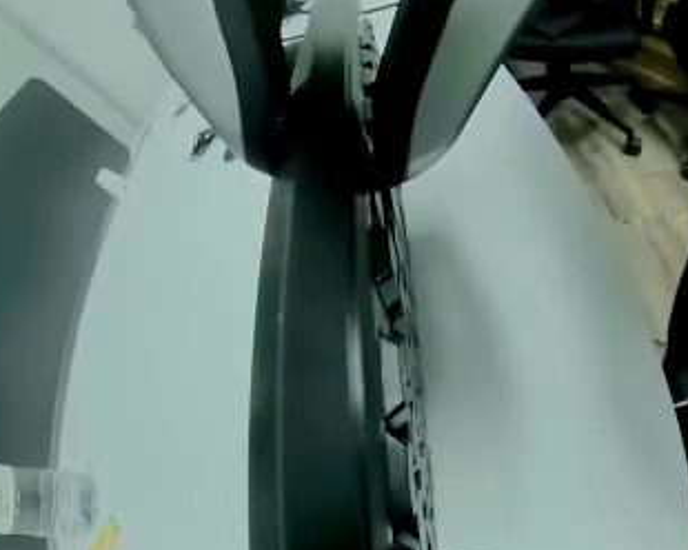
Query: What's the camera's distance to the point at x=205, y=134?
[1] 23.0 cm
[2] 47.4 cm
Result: [2]
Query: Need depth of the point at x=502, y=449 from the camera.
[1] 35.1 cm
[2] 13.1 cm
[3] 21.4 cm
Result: [2]
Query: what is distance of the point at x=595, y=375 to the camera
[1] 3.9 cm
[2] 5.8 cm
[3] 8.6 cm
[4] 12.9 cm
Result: [4]
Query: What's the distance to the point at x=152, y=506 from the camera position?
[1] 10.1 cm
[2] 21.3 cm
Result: [2]
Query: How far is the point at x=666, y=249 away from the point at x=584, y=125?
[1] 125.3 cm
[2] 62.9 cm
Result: [2]
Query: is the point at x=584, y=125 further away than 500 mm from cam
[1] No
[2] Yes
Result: [2]
